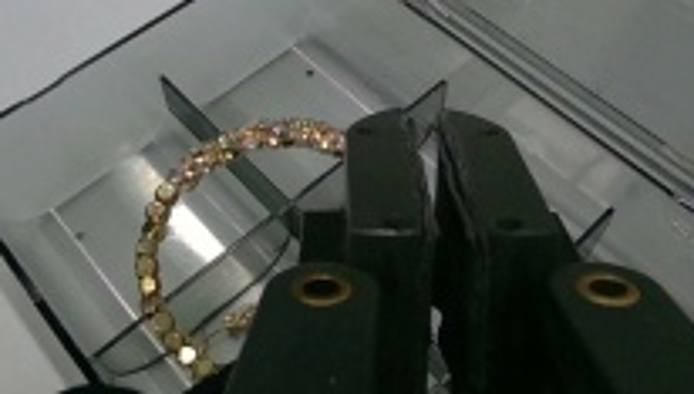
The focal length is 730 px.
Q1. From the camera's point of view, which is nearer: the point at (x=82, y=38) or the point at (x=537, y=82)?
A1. That's the point at (x=537, y=82).

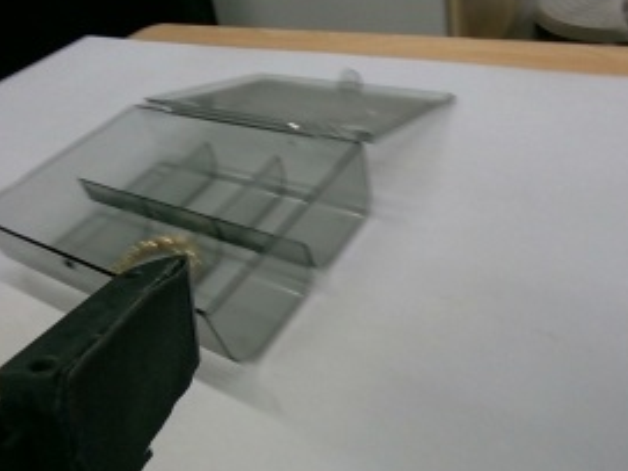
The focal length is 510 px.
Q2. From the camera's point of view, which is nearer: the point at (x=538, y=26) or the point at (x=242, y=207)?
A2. That's the point at (x=242, y=207).

